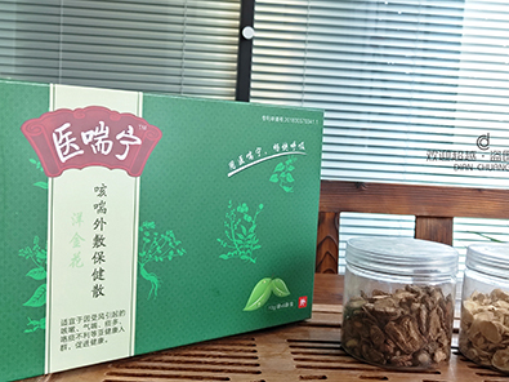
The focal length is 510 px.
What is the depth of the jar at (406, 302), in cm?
43.5
